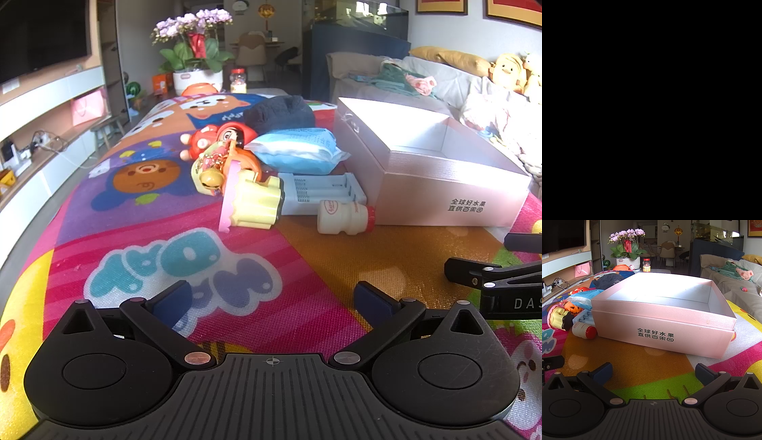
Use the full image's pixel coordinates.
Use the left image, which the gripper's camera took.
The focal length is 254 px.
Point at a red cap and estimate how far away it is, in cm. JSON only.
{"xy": [370, 219], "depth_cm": 18.0}
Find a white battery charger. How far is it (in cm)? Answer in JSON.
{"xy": [322, 193], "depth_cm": 22.3}
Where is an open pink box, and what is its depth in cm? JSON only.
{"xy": [436, 190], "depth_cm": 18.0}
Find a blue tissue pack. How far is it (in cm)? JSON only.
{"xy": [298, 148], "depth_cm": 19.9}
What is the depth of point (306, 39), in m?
1.783
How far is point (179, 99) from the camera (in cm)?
52.3
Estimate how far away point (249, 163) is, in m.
0.219
